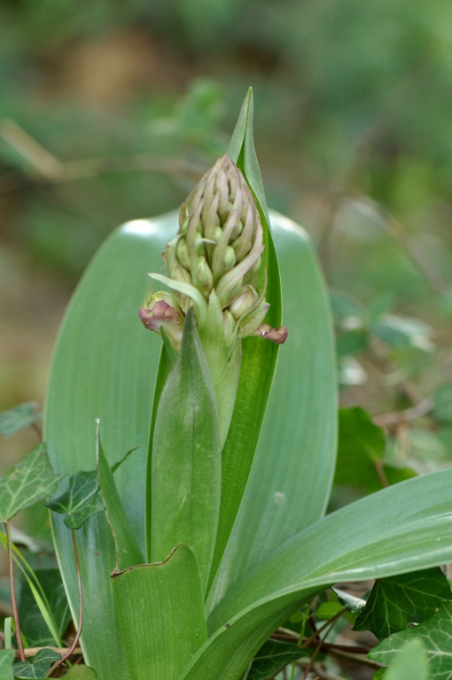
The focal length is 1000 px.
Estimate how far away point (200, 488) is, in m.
0.33
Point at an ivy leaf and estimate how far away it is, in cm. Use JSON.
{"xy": [363, 453], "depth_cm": 46.6}
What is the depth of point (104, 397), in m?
0.40
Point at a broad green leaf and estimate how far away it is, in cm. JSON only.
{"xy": [250, 350], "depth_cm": 34.5}
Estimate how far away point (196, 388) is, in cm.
30.9
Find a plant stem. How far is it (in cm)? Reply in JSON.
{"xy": [81, 606], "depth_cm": 33.8}
